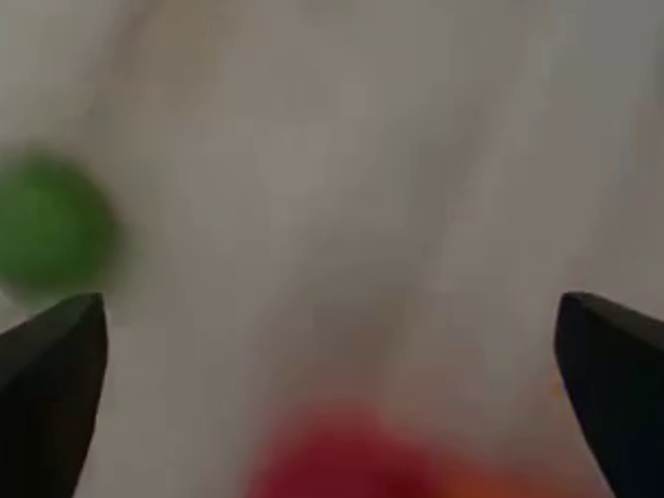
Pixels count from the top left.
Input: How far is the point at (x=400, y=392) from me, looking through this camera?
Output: 25.4 centimeters
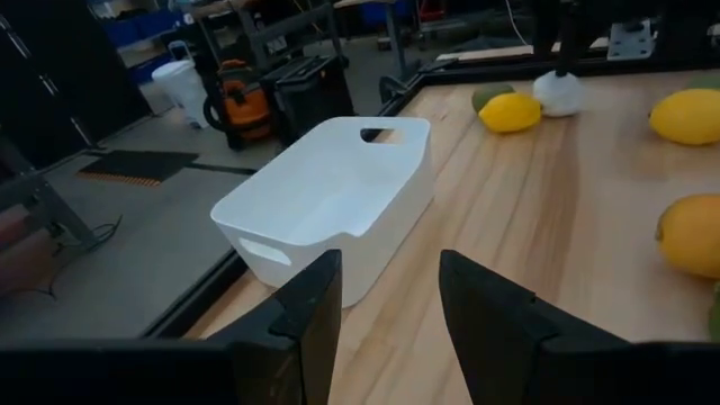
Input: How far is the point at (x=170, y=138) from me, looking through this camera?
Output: 353.2 centimeters
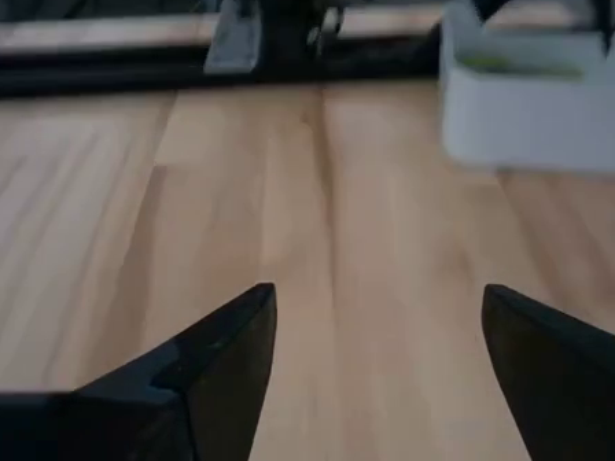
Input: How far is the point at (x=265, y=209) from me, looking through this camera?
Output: 33.3 centimeters
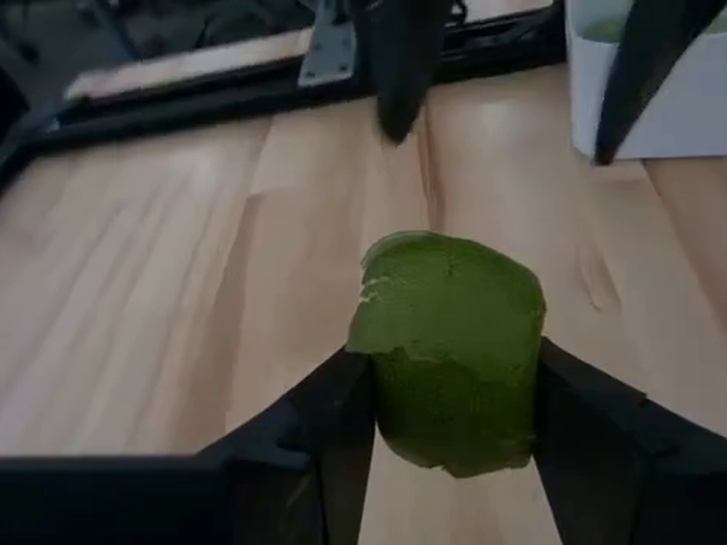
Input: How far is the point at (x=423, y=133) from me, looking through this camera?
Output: 38.2 centimeters
